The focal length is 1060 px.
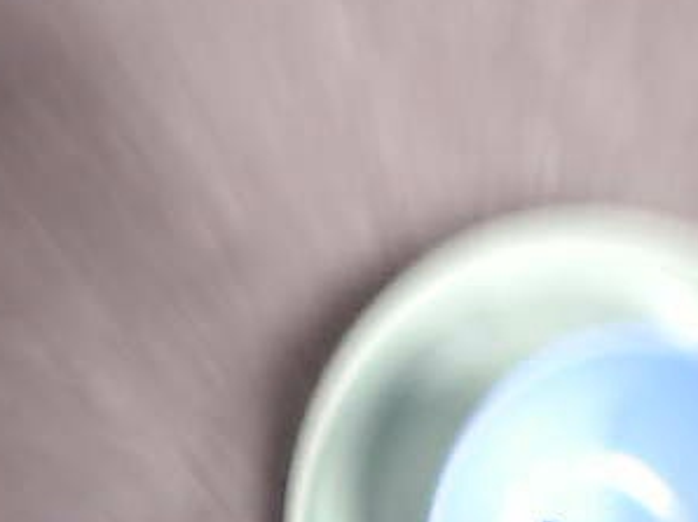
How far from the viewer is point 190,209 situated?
0.339m

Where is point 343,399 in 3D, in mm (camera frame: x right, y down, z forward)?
(-2, 40, 309)

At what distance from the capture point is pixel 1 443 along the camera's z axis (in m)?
0.308

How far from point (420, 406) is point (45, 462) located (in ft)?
0.371

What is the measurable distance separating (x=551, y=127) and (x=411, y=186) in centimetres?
5.7

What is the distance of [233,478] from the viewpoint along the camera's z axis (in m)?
0.317

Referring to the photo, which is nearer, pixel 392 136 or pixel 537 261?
pixel 537 261

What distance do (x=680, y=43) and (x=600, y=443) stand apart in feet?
0.509

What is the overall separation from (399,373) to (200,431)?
0.063 metres

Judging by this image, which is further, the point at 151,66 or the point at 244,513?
the point at 151,66

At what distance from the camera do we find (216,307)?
33.2 cm

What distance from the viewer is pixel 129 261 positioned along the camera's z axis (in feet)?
1.086

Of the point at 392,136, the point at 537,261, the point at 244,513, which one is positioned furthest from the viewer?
the point at 392,136

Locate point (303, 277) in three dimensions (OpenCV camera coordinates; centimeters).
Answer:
(-1.5, 0.5, 34.0)

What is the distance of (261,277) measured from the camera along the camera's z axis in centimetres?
33.7

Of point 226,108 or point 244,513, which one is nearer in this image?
point 244,513

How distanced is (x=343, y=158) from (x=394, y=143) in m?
0.019

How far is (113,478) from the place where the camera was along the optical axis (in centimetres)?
31.1

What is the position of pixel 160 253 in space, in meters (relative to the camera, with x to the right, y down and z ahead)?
(-0.058, -0.002, 0.334)

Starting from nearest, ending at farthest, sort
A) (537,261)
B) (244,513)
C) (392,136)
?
(244,513)
(537,261)
(392,136)

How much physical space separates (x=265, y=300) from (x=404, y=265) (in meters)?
0.047

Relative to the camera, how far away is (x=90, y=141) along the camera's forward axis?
0.340 m

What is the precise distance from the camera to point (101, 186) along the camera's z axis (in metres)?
0.336
